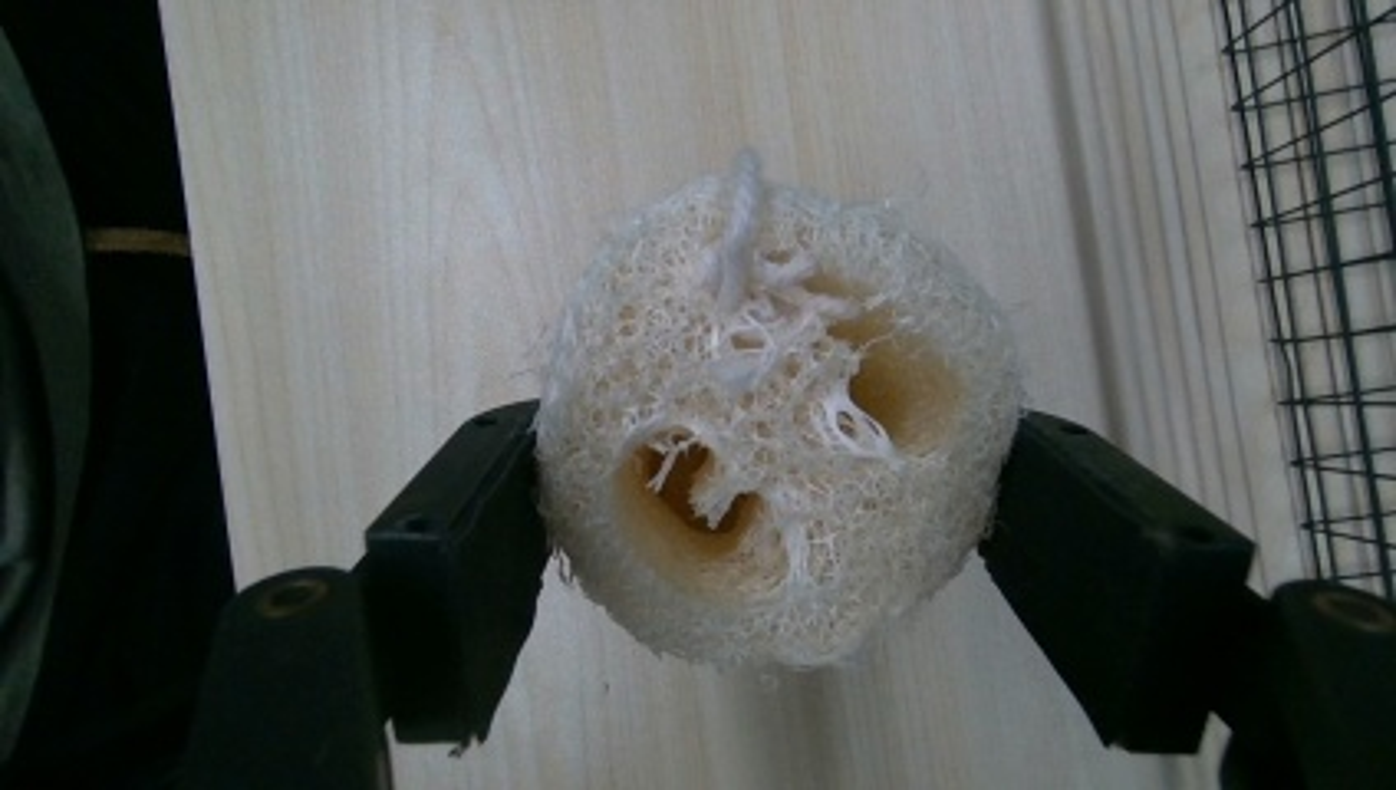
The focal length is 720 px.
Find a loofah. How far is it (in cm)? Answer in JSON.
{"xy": [781, 396], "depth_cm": 7.9}
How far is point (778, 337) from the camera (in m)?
0.078
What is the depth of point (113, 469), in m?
0.257
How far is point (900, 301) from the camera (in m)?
0.080
